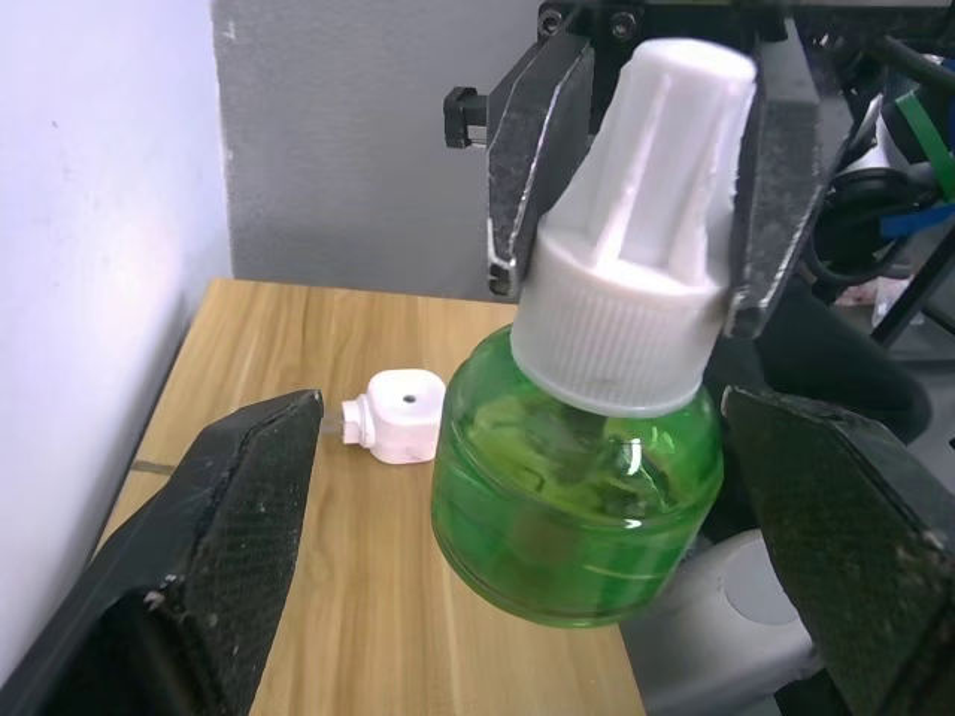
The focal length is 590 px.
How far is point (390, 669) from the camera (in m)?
0.312
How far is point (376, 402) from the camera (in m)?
0.402
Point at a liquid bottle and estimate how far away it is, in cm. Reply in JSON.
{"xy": [575, 491], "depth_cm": 8.8}
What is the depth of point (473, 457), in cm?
9.4
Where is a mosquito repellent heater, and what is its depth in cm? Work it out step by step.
Pixel: (400, 418)
Endpoints: (393, 370), (393, 464)
Span in pixels = 464 - 370 = 94 px
Real span ~ 6.7 cm
Distance from the camera = focal length * real span / span in pixels = 590 * 6.7 / 94 = 42.1 cm
